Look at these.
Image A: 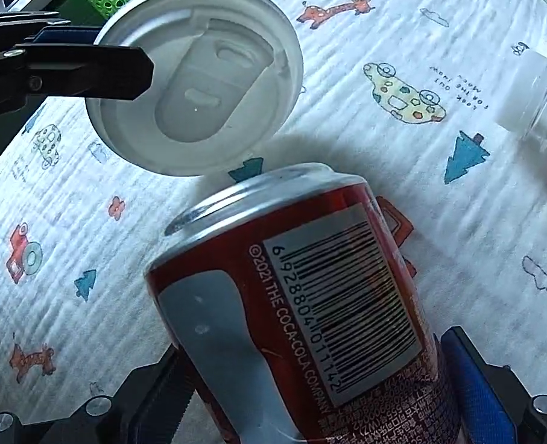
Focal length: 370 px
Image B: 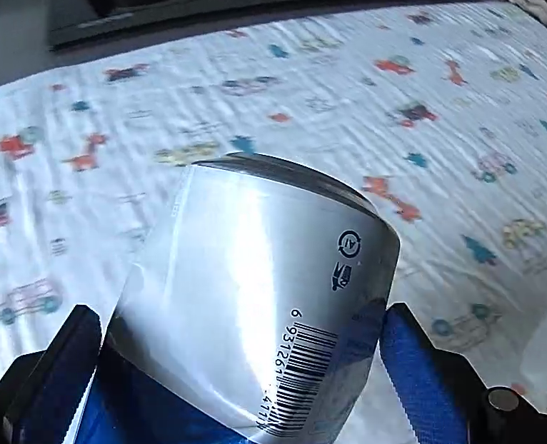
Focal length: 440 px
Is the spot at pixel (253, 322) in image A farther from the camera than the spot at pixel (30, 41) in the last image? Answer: no
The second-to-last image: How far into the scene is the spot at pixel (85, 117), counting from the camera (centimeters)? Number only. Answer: 23.2
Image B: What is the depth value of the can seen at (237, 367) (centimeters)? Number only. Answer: 9.3
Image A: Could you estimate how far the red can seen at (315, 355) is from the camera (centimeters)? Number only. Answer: 7.2
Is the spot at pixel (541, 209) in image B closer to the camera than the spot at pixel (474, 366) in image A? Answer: no
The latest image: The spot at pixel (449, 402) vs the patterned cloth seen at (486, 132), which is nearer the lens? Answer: spot at pixel (449, 402)
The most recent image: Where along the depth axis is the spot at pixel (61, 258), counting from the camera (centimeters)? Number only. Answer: 27.7
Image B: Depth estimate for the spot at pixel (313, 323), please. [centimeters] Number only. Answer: 9.6
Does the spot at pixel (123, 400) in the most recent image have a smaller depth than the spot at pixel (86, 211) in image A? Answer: yes
